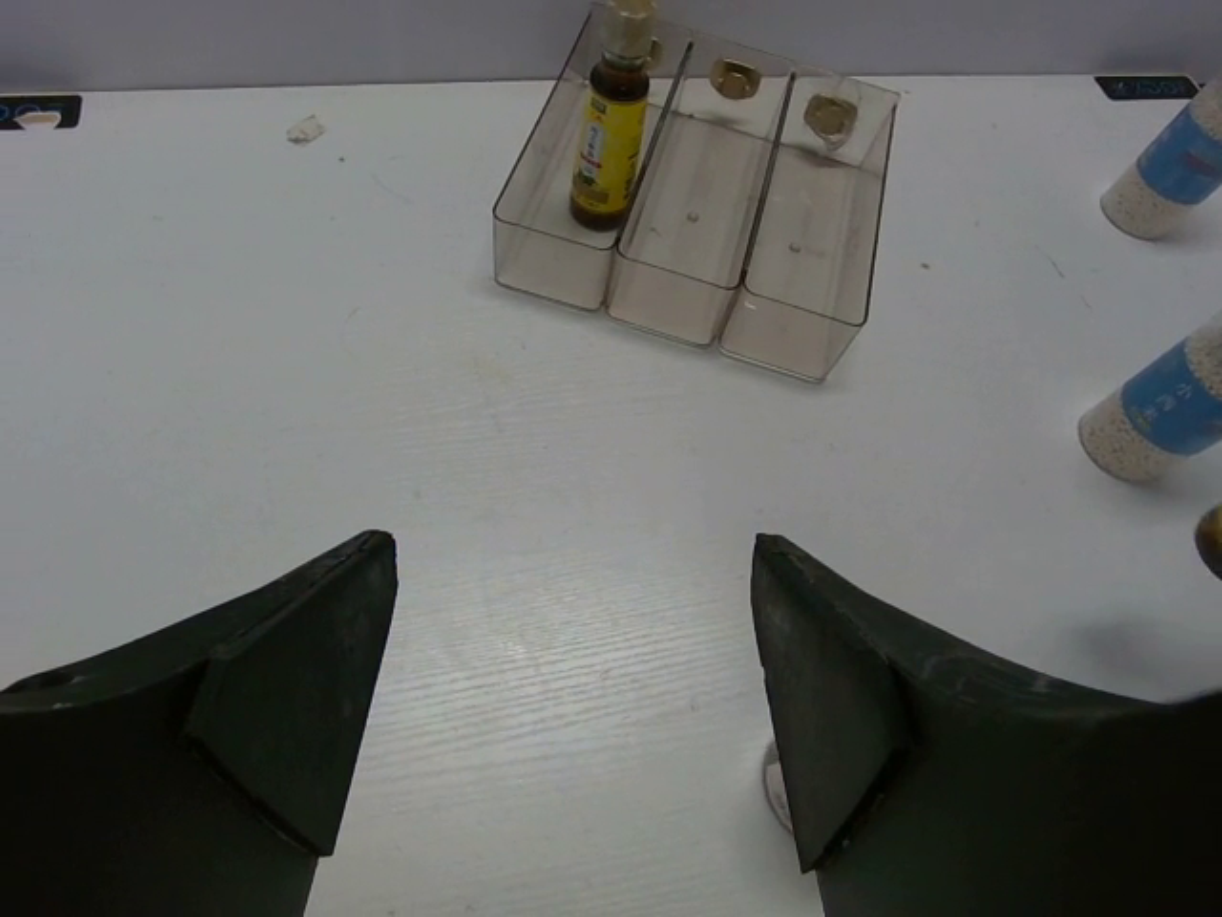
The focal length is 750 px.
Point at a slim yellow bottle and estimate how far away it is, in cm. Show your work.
Pixel: (613, 128)
Edges: (587, 109), (644, 119)
Span in pixels = sqrt((644 - 587)^2 + (119 - 109)^2) = 58 px
Actual span ≈ 3.5 cm
Depth = focal length * actual span / span in pixels = 750 * 3.5 / 58 = 45.3 cm
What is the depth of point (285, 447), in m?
0.431
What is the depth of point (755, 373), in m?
0.495
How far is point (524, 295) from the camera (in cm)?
50.2
